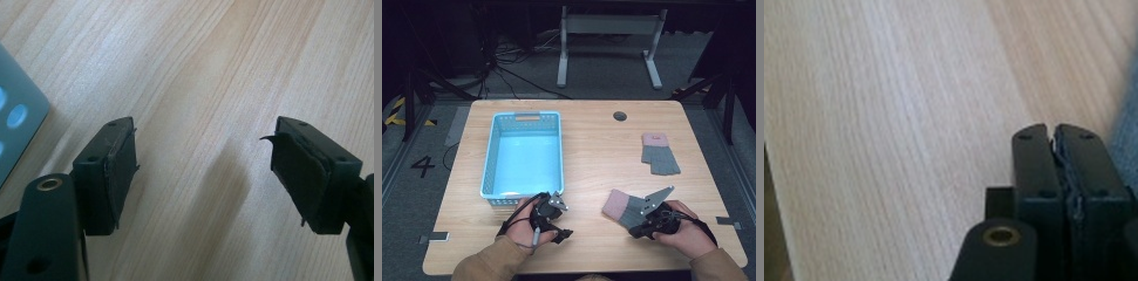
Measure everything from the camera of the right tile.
### What is the depth value of the point at (1093, 120), in millimetres?
120 millimetres

### What distance separates the point at (800, 226) from the camera, in millimetres?
142 millimetres

### how much further back is the point at (1128, 182) compared to the point at (1062, 186)
(in millimetres)
31 millimetres

### Could you tell me how far apart the point at (800, 226) and the point at (831, 25) really are, in millimetres?
65 millimetres

### Estimate the distance that separates the point at (1093, 120) and the point at (1091, 170). (in millimetres)
43 millimetres

### In this picture, how far from the camera is the point at (1126, 38), in millimetres?
121 millimetres

### Find the depth of the point at (1091, 170). (in millimetres)
80 millimetres

